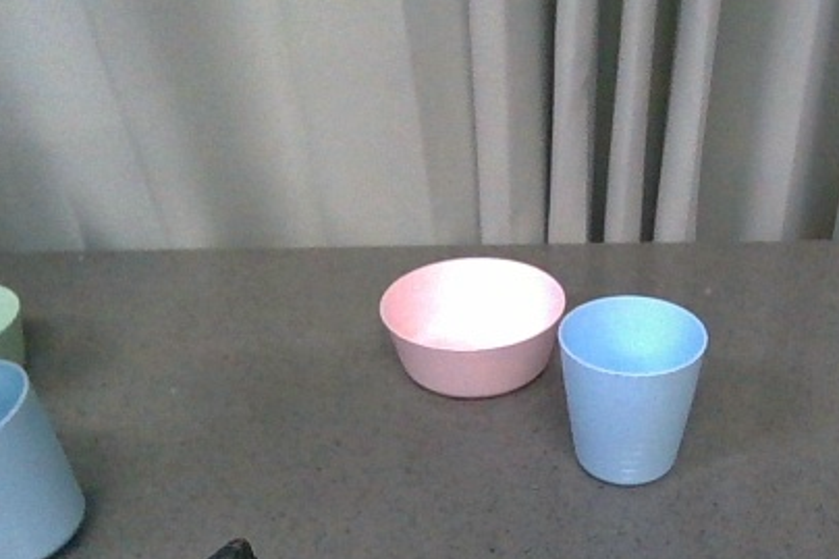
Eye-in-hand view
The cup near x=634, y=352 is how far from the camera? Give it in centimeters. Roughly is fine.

Approximately 47 centimeters.

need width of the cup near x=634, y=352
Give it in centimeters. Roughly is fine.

Maybe 6 centimeters.

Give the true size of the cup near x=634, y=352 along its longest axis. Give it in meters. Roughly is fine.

I'd guess 0.10 meters.

